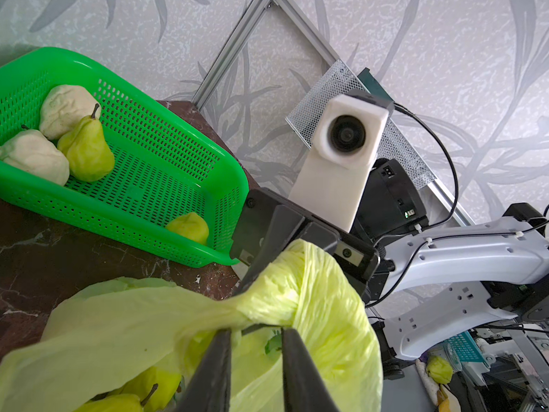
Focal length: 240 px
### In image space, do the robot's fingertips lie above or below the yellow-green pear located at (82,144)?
below

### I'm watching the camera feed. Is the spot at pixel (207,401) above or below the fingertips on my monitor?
below

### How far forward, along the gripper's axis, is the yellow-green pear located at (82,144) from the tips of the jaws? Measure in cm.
27.2 centimeters

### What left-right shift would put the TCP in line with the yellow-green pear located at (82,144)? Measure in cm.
left by 24.4 centimeters

